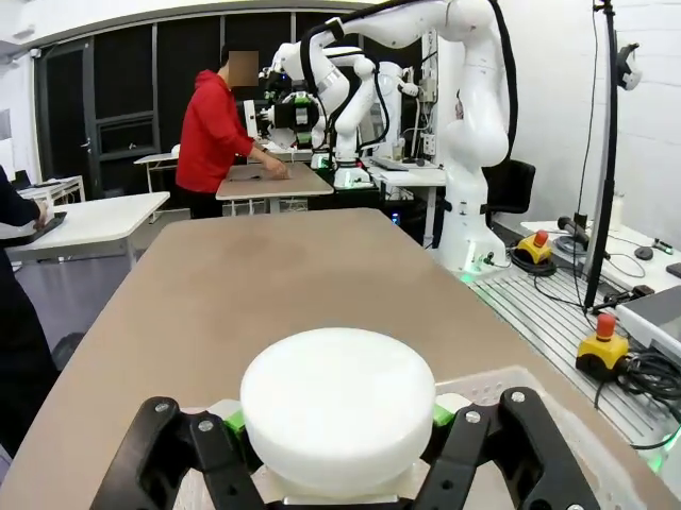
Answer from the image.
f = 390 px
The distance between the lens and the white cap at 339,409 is 9.7 cm.
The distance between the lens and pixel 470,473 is 8.1 cm.
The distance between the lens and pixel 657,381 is 45.6 cm.
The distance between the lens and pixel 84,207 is 128.0 cm.
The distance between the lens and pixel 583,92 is 236.0 cm.
